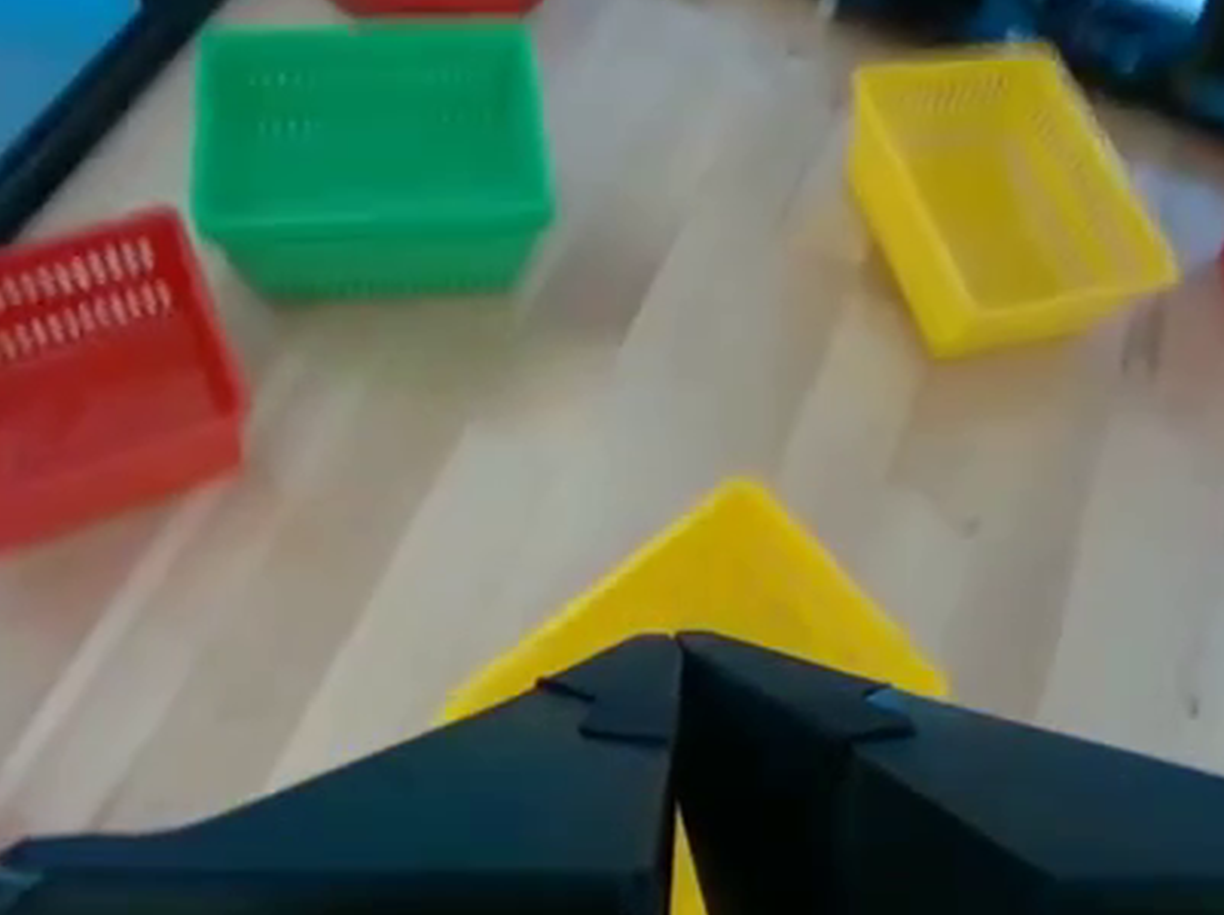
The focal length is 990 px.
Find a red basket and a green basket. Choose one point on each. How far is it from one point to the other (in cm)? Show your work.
Red basket: pixel (22, 385), depth ≈ 44.3 cm
Green basket: pixel (346, 86), depth ≈ 48.1 cm
Offset across the image ≈ 20.4 cm
Depth offset = 48.1 − 44.3 = 3.8 cm
Distance = √(offset across the image² + depth offset²) = √(20.4² + 3.8²) = 20.8 cm
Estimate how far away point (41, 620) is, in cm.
40.2
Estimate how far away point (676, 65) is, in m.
0.581
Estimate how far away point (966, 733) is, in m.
0.069
